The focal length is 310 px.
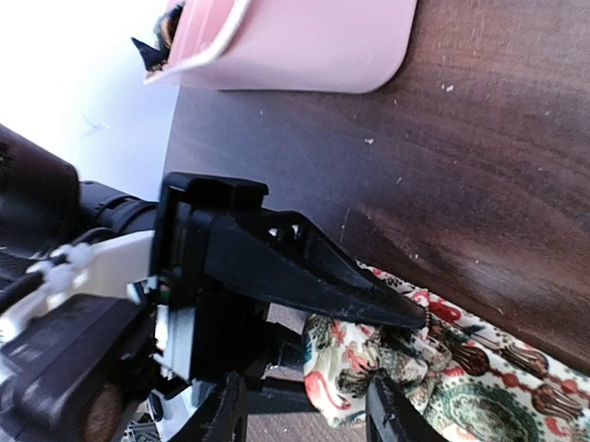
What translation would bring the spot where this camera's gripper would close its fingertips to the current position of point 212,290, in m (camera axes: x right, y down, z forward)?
(-0.032, -0.029, 0.013)

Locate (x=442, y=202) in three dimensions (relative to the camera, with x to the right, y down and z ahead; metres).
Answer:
(0.056, -0.007, 0.114)

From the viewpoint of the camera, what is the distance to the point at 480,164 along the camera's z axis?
0.100 meters

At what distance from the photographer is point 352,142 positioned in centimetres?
15.6

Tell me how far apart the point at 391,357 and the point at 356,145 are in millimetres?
103

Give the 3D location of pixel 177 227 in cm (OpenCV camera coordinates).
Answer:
(-4.4, 0.3, 10.7)

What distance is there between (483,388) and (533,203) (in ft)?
0.211

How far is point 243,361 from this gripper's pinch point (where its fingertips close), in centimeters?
2.9

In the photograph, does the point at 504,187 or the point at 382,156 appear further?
the point at 382,156

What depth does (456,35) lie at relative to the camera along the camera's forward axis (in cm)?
10.5

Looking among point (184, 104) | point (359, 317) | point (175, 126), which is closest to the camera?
point (359, 317)

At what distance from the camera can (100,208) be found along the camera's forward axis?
0.140 metres

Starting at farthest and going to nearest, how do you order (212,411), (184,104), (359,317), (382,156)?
(184,104) > (382,156) > (359,317) > (212,411)

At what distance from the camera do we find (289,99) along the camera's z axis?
207mm

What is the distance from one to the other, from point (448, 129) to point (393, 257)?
0.059m

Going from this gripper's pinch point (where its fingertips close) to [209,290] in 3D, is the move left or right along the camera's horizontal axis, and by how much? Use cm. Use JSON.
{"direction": "left", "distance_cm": 3.3}

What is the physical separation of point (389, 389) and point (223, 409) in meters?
0.045

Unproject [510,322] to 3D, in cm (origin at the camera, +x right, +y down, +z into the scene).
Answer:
(7.2, 3.6, 8.7)

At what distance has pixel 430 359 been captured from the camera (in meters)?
0.094

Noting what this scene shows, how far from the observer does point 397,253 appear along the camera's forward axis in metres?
0.130

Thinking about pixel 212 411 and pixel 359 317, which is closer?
pixel 212 411

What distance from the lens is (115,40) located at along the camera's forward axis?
454mm

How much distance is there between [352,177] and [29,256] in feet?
0.529

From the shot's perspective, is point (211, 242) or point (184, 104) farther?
point (184, 104)

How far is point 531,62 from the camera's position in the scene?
8.1 cm

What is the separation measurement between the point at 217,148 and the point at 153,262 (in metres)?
0.226

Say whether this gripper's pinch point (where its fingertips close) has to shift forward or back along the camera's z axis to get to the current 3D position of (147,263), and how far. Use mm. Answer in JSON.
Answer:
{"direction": "forward", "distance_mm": 21}
